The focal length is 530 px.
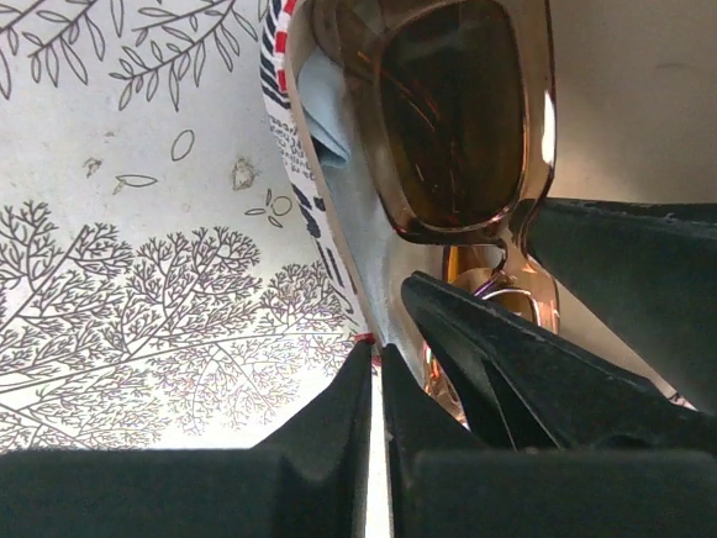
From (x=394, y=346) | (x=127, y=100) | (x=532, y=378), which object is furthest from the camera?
(x=394, y=346)

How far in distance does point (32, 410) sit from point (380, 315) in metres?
0.086

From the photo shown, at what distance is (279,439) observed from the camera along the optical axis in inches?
3.24

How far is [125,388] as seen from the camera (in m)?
0.137

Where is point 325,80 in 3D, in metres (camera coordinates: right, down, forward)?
(-0.007, -0.039, 0.110)

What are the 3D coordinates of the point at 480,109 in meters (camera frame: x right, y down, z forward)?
(0.029, -0.038, 0.127)

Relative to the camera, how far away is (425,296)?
0.396 feet

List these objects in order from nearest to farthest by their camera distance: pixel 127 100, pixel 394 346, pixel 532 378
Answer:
pixel 532 378, pixel 127 100, pixel 394 346

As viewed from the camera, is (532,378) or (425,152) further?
(425,152)

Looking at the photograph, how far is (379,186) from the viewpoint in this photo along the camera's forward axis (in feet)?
0.411

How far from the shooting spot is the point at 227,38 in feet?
0.371

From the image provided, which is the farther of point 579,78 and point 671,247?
point 579,78

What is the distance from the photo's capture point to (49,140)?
0.342 ft

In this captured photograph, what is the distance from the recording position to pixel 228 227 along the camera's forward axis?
0.133 m

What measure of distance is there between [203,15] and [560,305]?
0.123 m

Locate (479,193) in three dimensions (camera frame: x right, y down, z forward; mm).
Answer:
(31, -19, 134)

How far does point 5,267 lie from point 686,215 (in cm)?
13.9

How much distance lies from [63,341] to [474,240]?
0.101 meters

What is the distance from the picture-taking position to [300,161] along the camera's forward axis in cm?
11.3

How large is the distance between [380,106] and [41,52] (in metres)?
0.066

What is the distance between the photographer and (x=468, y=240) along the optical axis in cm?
13.6

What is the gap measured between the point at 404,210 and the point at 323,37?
0.043 m

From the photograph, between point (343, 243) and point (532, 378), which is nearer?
point (532, 378)
